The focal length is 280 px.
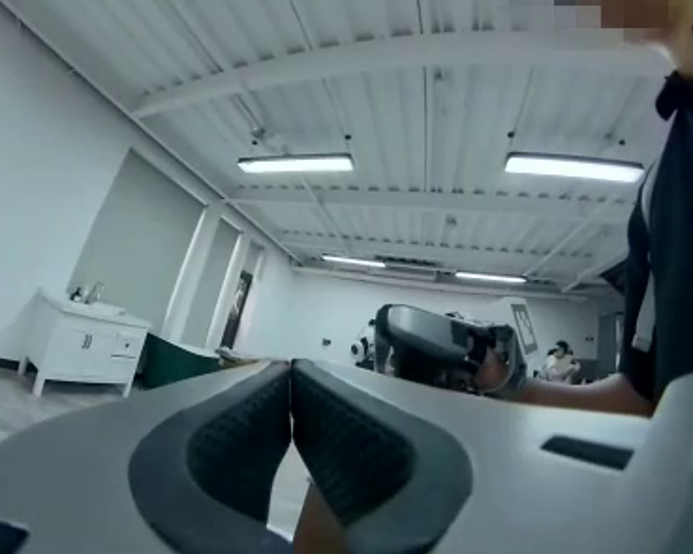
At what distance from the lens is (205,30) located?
1.352m

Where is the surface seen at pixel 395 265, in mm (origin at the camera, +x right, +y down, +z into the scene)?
(898, -197, 5246)

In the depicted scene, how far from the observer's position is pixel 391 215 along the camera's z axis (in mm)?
3964

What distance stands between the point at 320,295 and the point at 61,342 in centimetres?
429.6

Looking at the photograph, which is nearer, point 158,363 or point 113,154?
point 113,154

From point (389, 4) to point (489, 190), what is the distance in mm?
2293

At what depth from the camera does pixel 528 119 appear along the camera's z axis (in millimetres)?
1884

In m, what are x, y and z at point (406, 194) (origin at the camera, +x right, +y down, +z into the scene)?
(0.734, -0.962, 3.276)

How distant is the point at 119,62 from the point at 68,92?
575mm

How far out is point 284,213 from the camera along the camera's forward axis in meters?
4.336

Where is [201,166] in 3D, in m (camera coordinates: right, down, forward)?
(-1.855, -1.416, 3.129)

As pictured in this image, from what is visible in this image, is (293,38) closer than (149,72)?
Yes

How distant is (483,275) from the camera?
196.77 inches

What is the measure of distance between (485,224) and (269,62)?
3398 mm

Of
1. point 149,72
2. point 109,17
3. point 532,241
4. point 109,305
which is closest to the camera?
point 109,17

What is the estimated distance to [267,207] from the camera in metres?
4.254

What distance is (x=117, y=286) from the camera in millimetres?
2520

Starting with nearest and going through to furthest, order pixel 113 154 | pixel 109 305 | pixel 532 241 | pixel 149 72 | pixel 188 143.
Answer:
1. pixel 149 72
2. pixel 113 154
3. pixel 109 305
4. pixel 188 143
5. pixel 532 241

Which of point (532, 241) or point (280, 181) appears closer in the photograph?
point (280, 181)

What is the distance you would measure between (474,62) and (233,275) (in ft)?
14.386

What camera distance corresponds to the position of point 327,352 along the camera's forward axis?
534.6cm

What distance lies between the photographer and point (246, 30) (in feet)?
4.514

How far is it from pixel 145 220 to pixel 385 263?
156.45 inches
